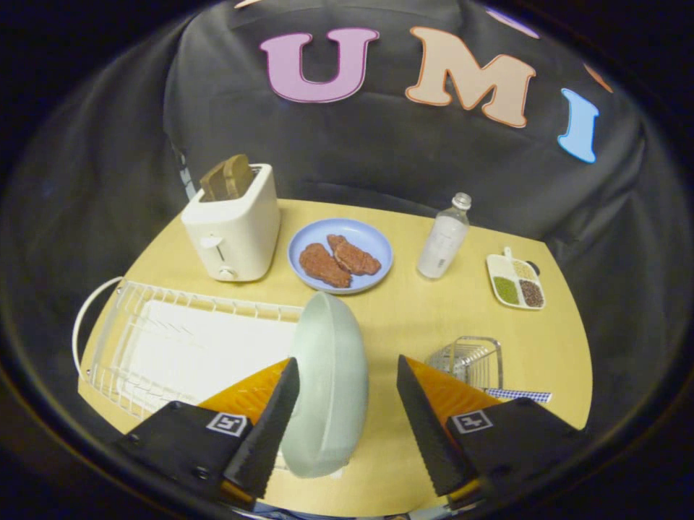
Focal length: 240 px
From the viewpoint of this photo, point (302,274) is 42.8 cm away.
Of point (465,329) and point (412,229), the more distant from the viewpoint is point (412,229).
The estimated depth of point (269,375) from the camera is 11.1 cm.
